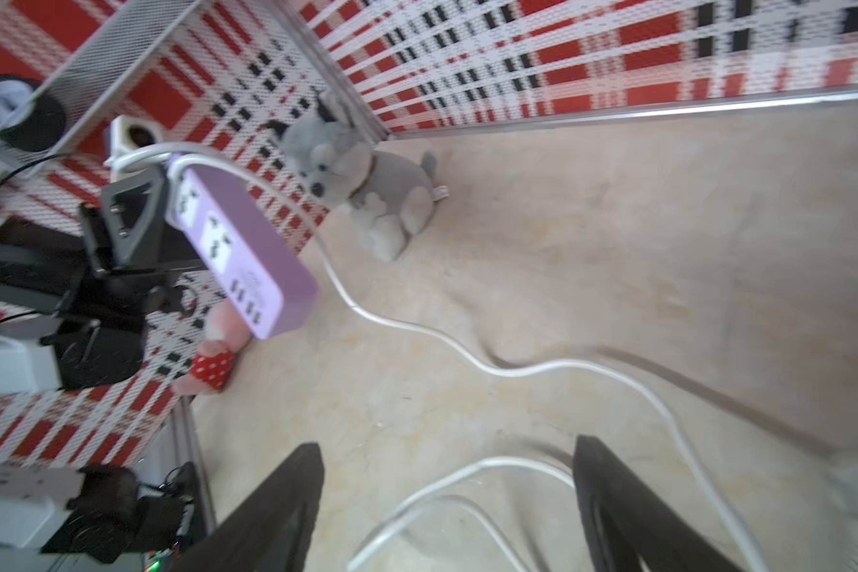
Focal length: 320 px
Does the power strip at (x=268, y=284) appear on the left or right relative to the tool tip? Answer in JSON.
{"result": "left"}
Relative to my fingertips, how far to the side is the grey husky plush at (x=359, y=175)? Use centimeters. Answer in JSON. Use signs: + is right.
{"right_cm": -12.1}
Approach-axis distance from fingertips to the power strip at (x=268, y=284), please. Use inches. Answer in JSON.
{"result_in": 5.4}
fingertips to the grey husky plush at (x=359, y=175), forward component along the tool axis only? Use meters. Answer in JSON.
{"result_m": 0.399}
